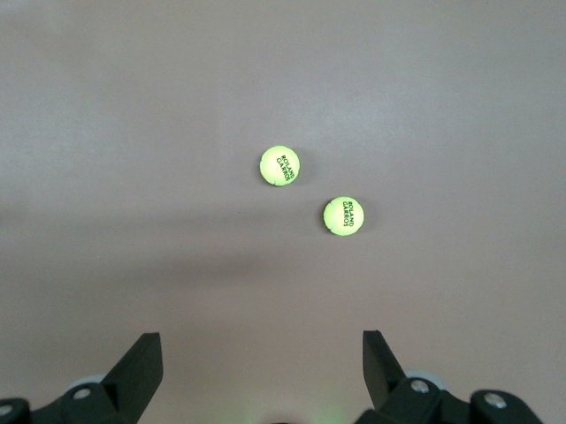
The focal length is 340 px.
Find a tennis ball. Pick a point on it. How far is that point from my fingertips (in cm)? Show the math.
Where the fingertips would meet: pixel (262, 337), depth ≈ 16.4 cm
Tennis ball: pixel (279, 165), depth ≈ 57.1 cm
Ahead = object depth − fingertip depth = 57.1 − 16.4 = 40.7 cm
Right of the fingertips ≈ 0.2 cm
Down from the fingertips ≈ -13.9 cm
Total distance = √(ahead² + right² + down²) = √(40.7² + 0.2² + (-13.9)²) = 43.0 cm
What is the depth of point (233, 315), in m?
0.679
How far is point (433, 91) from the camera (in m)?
0.602
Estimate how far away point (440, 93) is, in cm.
60.2
